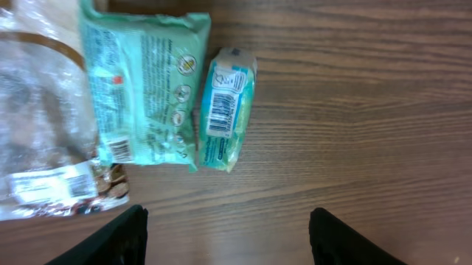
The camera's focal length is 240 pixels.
Suppose the larger teal packet located at (x=144, y=87) gets carried past the small teal packet located at (x=224, y=110) to its far side. Would it go left or right across the image?
Answer: Right
If I poke the left side of the small teal packet located at (x=224, y=110), as seen in the image, does it move closer to the larger teal packet located at (x=144, y=87)?
Answer: No
